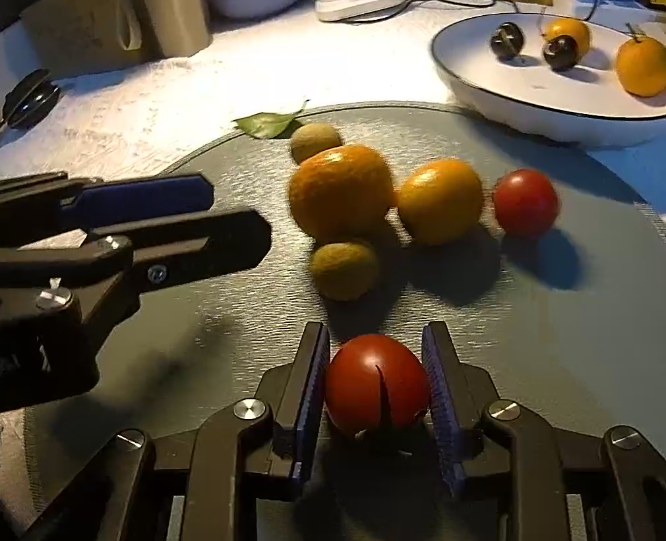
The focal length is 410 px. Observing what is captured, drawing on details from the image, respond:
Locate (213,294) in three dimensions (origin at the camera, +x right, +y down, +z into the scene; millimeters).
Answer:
(-52, 11, 172)

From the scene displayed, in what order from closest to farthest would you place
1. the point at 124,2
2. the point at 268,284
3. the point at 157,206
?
the point at 157,206 < the point at 268,284 < the point at 124,2

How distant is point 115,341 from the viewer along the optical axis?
167mm

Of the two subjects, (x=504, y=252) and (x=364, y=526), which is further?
(x=504, y=252)

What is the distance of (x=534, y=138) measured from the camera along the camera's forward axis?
0.635 ft

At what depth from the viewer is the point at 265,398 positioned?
0.294 feet

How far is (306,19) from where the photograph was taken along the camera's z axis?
0.390 meters

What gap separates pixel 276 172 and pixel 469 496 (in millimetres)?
186

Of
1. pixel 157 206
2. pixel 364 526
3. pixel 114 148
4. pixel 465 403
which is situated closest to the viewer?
pixel 465 403

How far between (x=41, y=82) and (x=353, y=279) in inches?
19.13

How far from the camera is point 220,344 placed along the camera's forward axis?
0.156 meters

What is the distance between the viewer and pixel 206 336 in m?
0.160

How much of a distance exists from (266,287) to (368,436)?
0.087m

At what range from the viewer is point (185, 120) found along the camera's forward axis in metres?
0.284

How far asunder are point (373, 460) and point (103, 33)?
500 millimetres

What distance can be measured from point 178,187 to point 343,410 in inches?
3.90

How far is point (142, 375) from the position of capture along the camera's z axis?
0.154 m

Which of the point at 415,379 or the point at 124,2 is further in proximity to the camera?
the point at 124,2

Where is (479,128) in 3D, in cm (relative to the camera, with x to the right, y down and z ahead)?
(8.1, -7.9, 20.7)

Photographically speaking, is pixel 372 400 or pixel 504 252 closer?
pixel 372 400

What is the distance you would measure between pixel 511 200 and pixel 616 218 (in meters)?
0.059

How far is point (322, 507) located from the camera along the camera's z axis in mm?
111

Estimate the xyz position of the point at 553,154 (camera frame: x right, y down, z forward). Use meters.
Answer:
(0.114, -0.059, 0.182)
